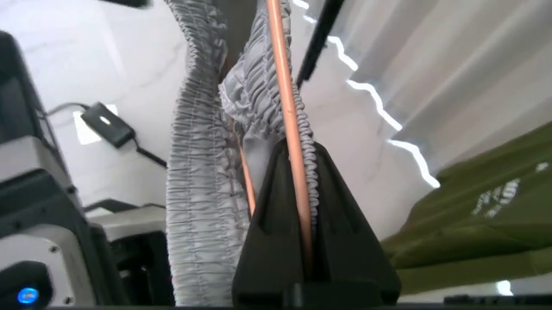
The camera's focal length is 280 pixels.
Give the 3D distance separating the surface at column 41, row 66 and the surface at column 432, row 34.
Roughly 1.70 metres.
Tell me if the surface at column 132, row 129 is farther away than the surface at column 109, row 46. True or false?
False.
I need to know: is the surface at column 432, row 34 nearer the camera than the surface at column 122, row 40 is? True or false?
True.
